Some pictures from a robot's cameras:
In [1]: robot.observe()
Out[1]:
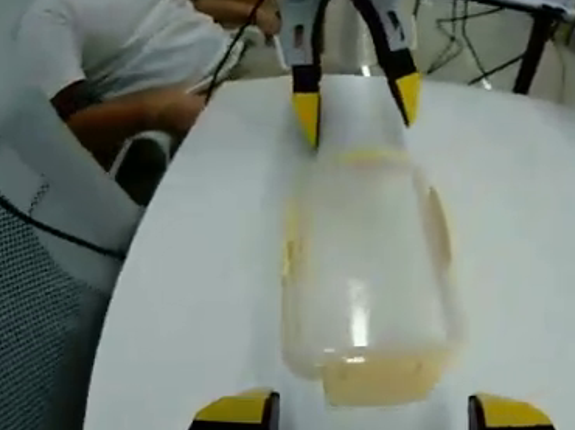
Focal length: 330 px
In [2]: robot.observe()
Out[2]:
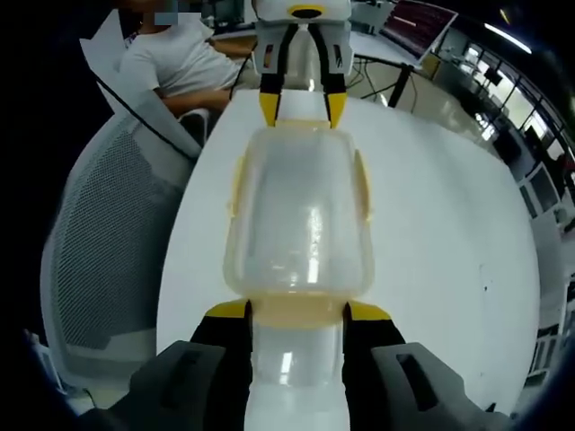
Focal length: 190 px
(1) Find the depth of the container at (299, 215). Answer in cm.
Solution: Around 19.5 centimeters.
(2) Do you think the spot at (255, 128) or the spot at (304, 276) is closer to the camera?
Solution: The spot at (304, 276).
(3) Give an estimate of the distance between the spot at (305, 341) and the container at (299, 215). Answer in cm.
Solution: Around 15.1 centimeters.
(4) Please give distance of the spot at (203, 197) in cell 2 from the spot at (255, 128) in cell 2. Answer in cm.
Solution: Around 17.2 centimeters.
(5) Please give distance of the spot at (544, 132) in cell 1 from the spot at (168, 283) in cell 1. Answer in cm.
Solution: Around 41.8 centimeters.
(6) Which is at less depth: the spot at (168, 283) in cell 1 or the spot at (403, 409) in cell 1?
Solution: The spot at (403, 409) in cell 1.
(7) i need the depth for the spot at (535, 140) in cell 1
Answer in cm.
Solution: Around 28.3 centimeters.
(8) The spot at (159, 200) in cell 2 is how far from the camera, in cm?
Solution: Around 26.2 centimeters.
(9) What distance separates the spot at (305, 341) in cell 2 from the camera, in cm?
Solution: Around 19.5 centimeters.
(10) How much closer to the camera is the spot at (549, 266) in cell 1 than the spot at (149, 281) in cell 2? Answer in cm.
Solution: 6.7 centimeters.
